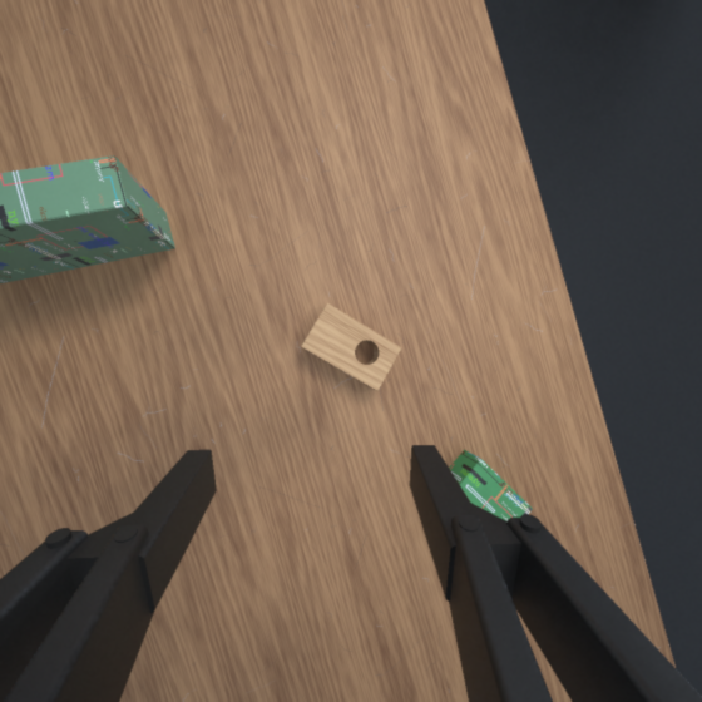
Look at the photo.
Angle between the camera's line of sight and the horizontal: 81 deg
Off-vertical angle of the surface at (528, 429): 90 deg
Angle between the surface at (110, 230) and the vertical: 0 deg
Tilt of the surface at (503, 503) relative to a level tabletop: 0 deg
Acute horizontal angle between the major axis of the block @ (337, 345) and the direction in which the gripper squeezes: 31 deg
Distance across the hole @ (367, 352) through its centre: 2.1 cm
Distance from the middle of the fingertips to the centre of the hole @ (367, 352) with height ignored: 6.8 cm
